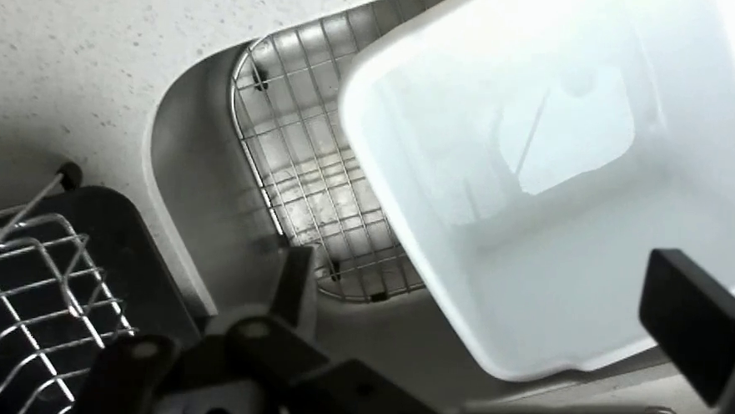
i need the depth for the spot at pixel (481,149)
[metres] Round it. 0.69
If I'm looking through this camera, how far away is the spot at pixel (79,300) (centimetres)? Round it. 43
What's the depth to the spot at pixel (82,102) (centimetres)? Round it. 43
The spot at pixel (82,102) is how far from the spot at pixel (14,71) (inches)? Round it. 2
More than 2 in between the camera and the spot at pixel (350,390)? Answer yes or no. Yes.
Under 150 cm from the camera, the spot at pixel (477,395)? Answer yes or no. Yes.
